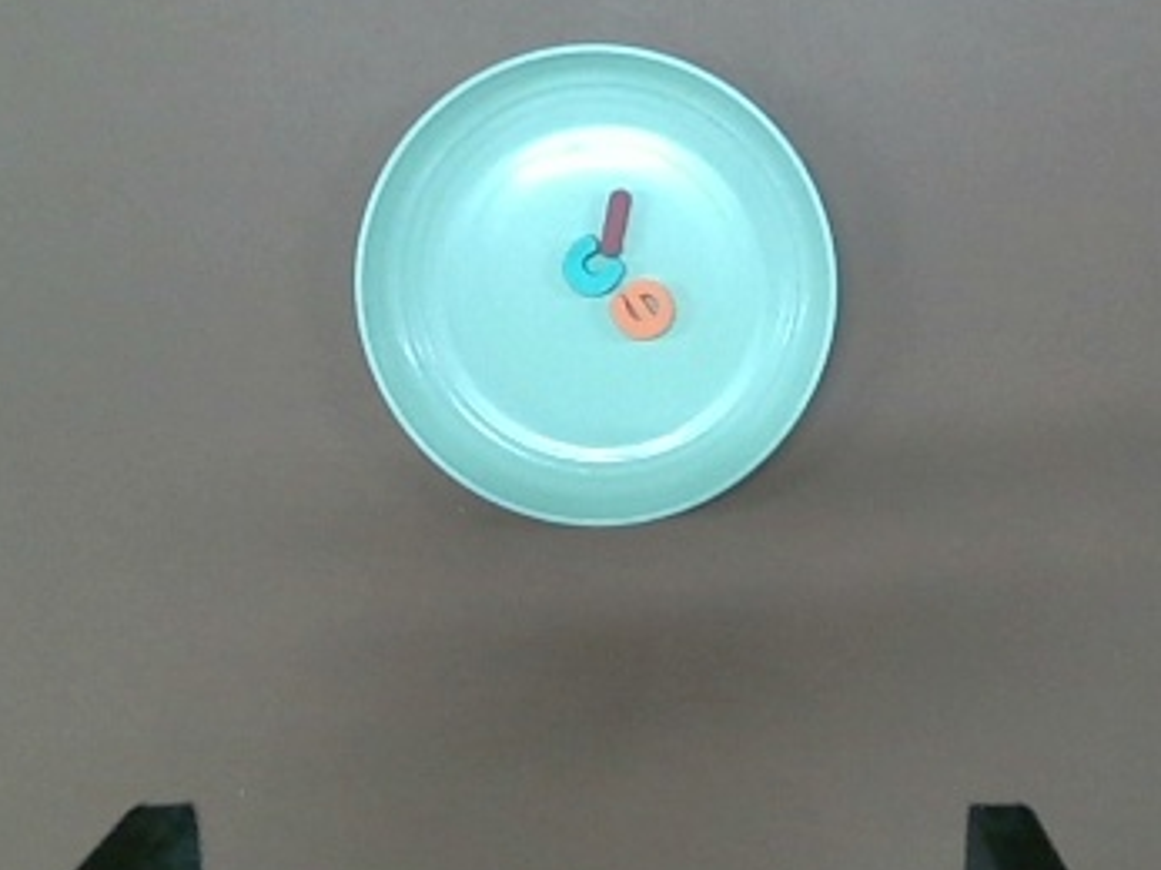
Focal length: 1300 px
**Question:** Do you know how wide the green plate at [470, 379] is?
**Answer:** Approx. 0.197 m.

